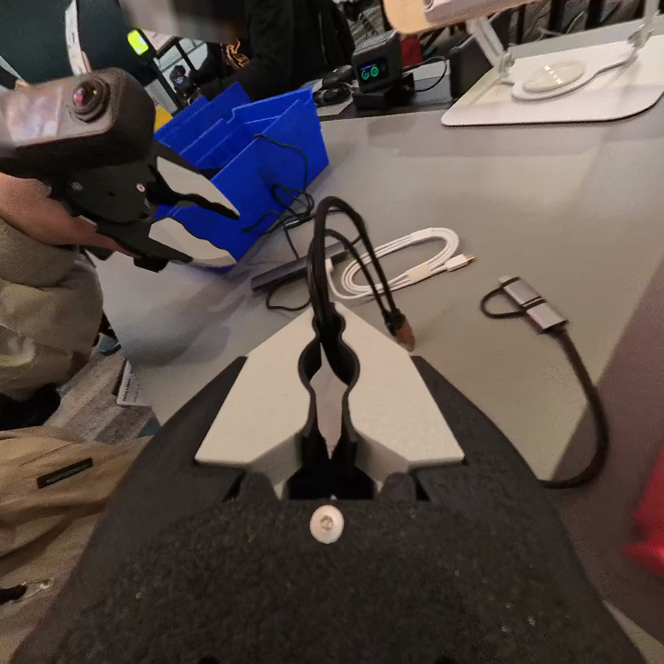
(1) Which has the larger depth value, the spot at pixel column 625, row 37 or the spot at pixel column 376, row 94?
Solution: spot at pixel column 376, row 94
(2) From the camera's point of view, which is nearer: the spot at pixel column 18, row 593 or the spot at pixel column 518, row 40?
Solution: spot at pixel column 18, row 593
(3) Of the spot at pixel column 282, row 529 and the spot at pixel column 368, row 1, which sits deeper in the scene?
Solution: spot at pixel column 368, row 1
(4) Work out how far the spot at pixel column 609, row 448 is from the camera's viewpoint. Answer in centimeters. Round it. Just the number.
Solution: 15
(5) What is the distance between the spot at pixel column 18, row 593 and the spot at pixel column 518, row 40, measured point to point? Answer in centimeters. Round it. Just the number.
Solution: 236
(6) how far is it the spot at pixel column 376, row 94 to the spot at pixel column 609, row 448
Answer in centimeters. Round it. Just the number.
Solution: 60
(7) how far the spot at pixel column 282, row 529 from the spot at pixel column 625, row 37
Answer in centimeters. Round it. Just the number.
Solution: 63
